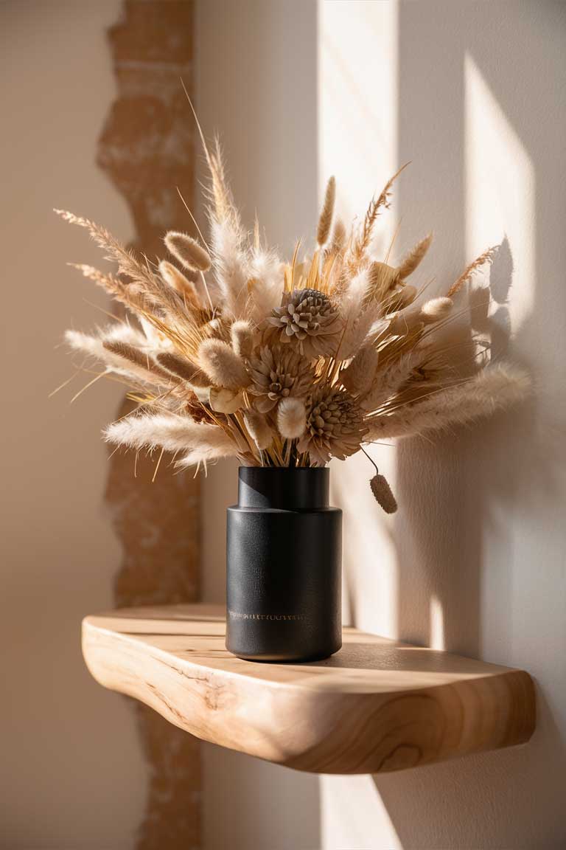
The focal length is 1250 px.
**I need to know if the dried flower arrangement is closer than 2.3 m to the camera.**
yes

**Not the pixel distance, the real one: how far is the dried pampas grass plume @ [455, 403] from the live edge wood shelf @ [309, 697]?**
0.280 m

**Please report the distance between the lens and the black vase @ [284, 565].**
1.102 m

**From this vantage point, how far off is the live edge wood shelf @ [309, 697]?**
1.003 m

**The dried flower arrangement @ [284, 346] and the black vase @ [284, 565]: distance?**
0.192 m

